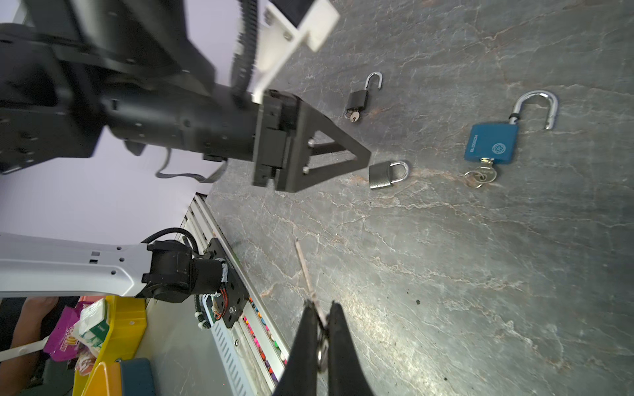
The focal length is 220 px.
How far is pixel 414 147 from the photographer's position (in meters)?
0.281

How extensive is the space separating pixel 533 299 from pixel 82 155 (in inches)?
13.98

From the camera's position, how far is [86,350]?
64.8 centimetres

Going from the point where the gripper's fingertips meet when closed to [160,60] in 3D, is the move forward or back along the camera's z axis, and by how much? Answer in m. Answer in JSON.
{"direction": "forward", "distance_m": 0.044}

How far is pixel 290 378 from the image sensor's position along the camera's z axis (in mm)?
60

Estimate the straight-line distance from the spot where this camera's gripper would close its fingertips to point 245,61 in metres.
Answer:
0.156

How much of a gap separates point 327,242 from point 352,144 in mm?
172

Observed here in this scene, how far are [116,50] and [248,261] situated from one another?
0.369m

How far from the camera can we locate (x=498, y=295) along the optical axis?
7.66 inches

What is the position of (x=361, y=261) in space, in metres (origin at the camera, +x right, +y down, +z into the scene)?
(0.052, 0.085, 0.285)

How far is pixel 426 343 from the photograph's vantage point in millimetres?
218

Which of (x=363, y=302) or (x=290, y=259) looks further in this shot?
(x=290, y=259)

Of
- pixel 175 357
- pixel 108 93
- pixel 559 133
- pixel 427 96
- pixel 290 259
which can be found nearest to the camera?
pixel 108 93

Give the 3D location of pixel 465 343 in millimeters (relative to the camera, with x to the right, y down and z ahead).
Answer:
(130, 129, 200)

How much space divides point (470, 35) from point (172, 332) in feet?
2.591

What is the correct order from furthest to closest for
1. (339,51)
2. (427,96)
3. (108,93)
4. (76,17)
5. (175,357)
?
(175,357), (339,51), (427,96), (108,93), (76,17)

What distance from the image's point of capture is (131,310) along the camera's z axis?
2.117 ft

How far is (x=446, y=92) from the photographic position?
0.275 metres

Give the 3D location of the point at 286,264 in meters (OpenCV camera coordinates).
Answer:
(-0.057, 0.114, 0.367)

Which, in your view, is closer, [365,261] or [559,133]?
[559,133]

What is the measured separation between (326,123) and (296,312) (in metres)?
0.270

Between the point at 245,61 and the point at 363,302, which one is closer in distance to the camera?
the point at 245,61

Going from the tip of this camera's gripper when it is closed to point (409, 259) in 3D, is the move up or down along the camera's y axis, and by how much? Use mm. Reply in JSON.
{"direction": "down", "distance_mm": 22}

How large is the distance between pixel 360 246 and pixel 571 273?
18.6 cm

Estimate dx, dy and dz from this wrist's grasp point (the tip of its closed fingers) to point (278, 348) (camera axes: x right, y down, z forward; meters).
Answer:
(-0.062, 0.172, 0.238)

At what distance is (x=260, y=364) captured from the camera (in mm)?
346

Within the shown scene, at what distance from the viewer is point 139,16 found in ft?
0.394
